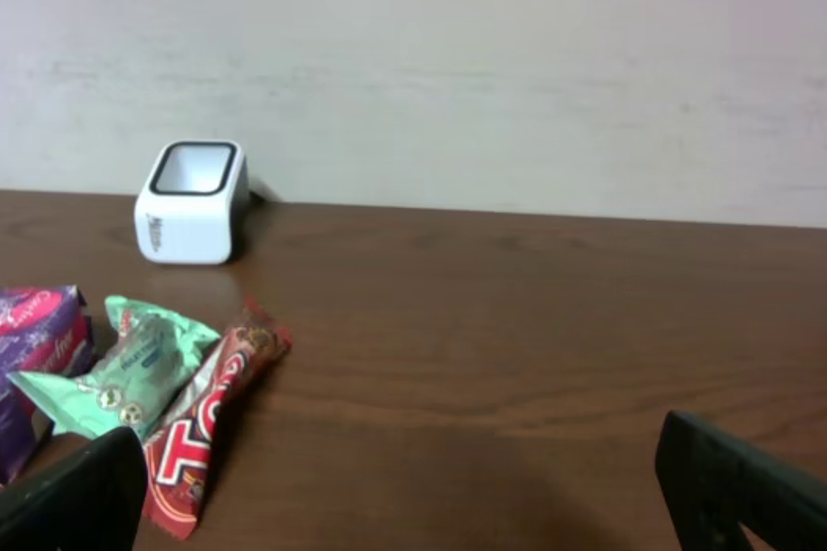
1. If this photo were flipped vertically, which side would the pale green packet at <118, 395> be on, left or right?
left
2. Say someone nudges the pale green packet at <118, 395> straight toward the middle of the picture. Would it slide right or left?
right
